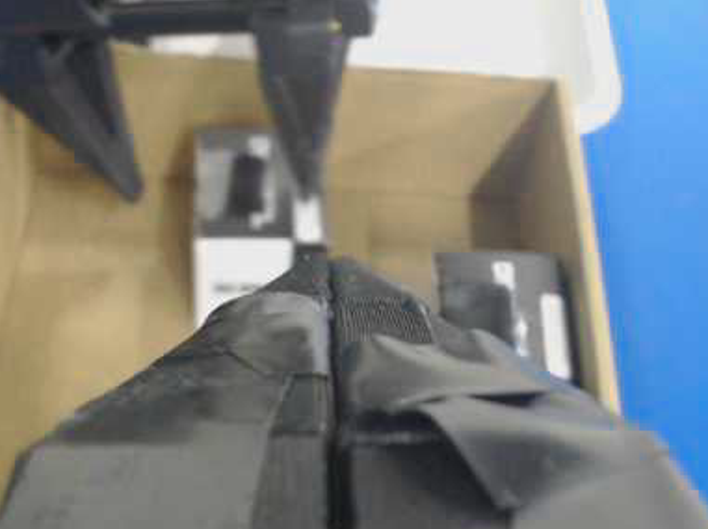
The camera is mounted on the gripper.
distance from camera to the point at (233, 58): 459 mm
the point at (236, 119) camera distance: 481 mm
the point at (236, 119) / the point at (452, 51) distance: 139 mm
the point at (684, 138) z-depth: 547 mm
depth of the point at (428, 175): 507 mm
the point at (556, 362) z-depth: 405 mm
